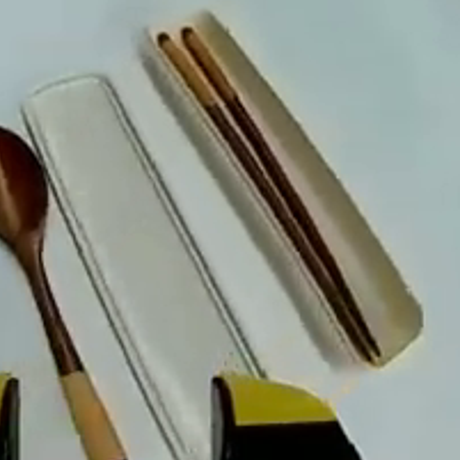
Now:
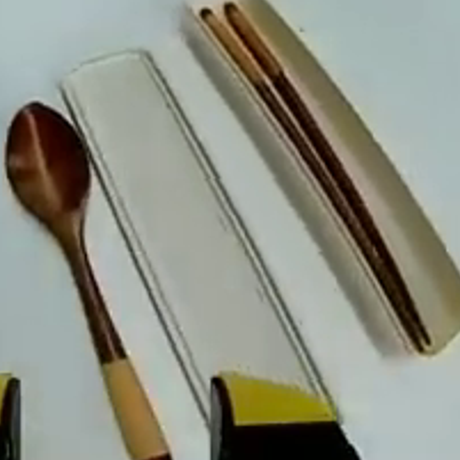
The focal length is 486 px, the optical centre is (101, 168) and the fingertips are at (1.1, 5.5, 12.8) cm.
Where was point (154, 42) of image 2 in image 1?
[113, 67]
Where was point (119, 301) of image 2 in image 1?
[76, 316]
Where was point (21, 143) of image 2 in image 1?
out of view
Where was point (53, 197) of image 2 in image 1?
[13, 217]
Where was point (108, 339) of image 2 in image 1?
[66, 352]
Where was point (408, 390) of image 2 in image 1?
[360, 399]
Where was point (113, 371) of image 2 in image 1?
[71, 383]
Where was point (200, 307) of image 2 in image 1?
[153, 322]
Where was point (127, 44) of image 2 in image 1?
[87, 69]
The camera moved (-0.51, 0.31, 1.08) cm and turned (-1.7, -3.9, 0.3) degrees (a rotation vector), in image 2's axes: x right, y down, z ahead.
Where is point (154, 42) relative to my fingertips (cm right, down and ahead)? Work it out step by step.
Match in image 1: (113, 67)
Lens distortion: small
Corrected for the turn = (113, 67) rotated by (1.7, 3.9, -0.3) degrees = (146, 51)
Disparity in y = 51 - 42 = 9 px, too small to triangulate
Depth by eye ≈ 29.0 cm
Right of the camera ≈ 3.3 cm
Down from the camera ≈ -7.7 cm
Offset = (right, down, depth) - fingertips = (3.3, -7.7, 29.0) - (1.1, 5.5, 12.8) = (2.2, -13.2, 16.2) cm
Between the fingers? no
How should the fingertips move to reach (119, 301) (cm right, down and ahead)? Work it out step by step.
Match in image 1: (76, 316)
Lens distortion: too large to triangulate
Depth by eye ≈ 21.6 cm
Right of the camera ≈ 0.8 cm
Down from the camera ≈ 6.1 cm
Offset = (right, down, depth) - fingertips = (0.8, 6.1, 21.6) - (1.1, 5.5, 12.8) = (-0.3, 0.6, 8.8) cm
Between the fingers? no
